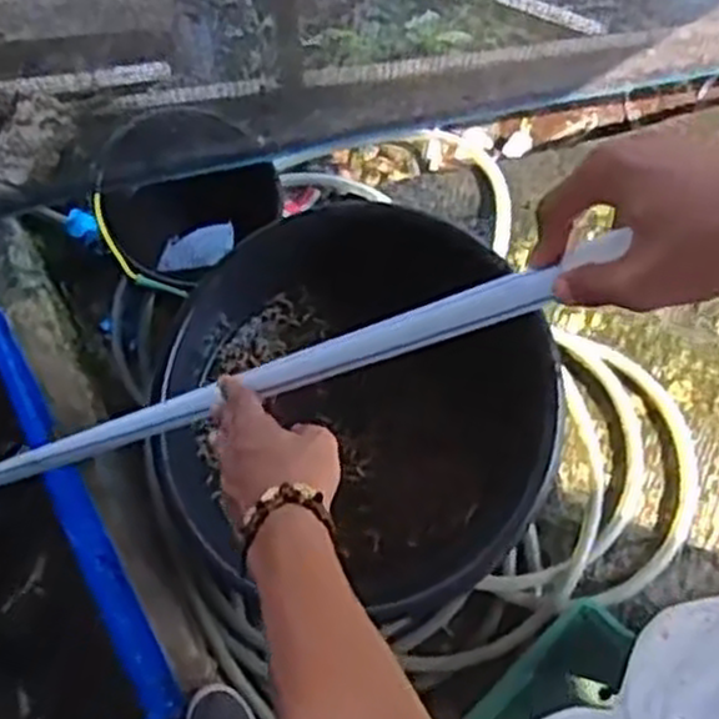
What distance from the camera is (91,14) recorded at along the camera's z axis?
5.372 ft

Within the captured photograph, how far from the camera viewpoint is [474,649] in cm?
130.1

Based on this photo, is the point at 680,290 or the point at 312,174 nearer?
the point at 680,290

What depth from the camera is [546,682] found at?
1.352 metres

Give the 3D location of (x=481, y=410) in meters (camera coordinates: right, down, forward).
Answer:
(0.165, 0.069, 1.289)

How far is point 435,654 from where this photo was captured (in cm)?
130.1

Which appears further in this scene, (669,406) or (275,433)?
(669,406)

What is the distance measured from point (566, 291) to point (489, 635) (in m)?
0.924

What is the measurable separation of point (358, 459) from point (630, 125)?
3.031ft

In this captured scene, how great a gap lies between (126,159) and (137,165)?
3.0cm

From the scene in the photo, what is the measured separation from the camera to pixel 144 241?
169.0 centimetres

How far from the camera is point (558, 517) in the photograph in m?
1.374

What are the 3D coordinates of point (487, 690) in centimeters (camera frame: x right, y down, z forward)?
(18.0, 46.8, 133.1)

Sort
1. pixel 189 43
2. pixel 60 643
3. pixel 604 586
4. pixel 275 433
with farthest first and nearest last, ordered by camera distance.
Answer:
pixel 189 43 → pixel 604 586 → pixel 60 643 → pixel 275 433

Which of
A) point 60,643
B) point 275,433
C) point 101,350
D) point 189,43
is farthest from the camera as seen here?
point 189,43

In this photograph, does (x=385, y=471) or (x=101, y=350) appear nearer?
(x=385, y=471)

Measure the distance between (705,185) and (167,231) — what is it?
1.387 meters

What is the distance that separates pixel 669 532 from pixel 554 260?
0.969 m

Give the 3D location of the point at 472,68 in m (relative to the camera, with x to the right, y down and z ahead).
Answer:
(0.194, -0.504, 1.644)

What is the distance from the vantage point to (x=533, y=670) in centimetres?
133.7

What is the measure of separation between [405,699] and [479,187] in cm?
127.2

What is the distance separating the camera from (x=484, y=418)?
50.82 inches

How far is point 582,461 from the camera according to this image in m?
1.399
